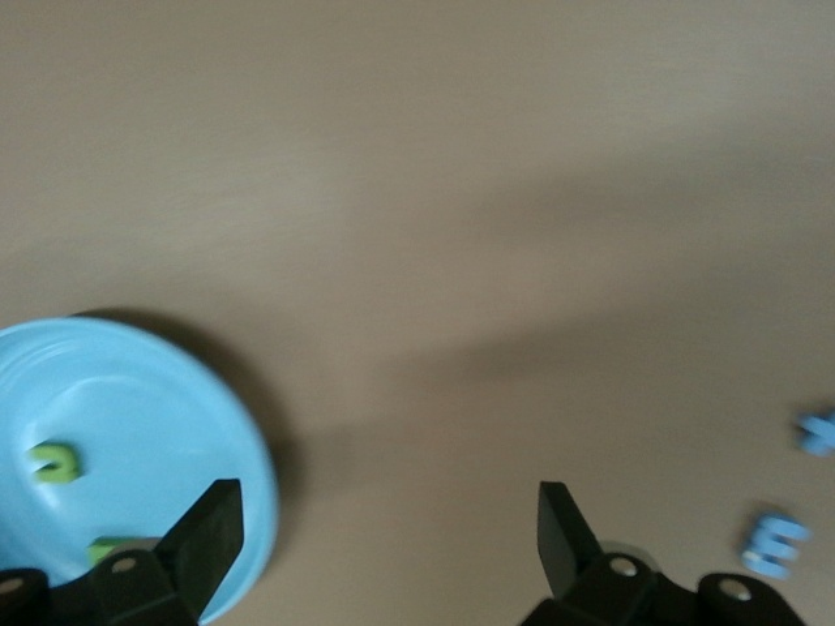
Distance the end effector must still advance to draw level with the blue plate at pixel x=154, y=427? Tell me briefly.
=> About 12.4 cm, forward only.
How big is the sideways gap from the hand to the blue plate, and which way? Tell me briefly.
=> Roughly 14.4 cm left for the blue plate.
